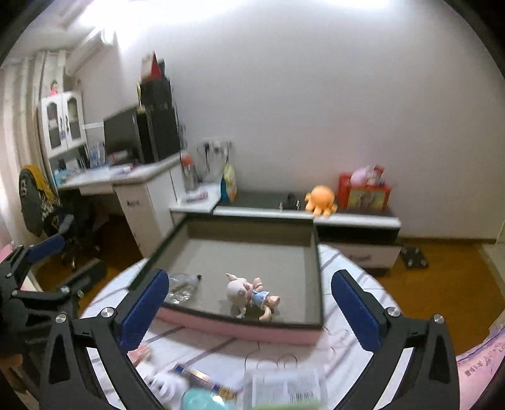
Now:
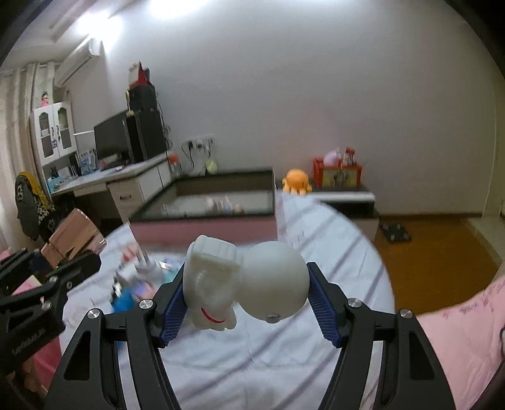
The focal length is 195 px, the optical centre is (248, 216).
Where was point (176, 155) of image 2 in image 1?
[190, 157]
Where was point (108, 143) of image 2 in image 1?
[118, 138]
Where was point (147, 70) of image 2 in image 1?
[162, 62]
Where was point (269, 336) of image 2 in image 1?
out of view
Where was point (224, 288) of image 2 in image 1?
moved
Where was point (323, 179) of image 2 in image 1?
[349, 198]
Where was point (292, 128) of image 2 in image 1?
[320, 138]
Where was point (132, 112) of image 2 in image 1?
[143, 109]
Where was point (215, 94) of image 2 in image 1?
[237, 93]
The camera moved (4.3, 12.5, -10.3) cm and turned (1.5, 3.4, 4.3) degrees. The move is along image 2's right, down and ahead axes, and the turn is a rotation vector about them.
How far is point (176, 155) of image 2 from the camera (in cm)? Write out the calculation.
Same point in image 1: (190, 157)
Lens distortion: too large to triangulate
Depth by eye ≈ 140.3 cm
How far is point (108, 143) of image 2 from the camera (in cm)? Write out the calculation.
Same point in image 1: (118, 138)
Lens distortion: too large to triangulate
Depth by eye ≈ 130.4 cm
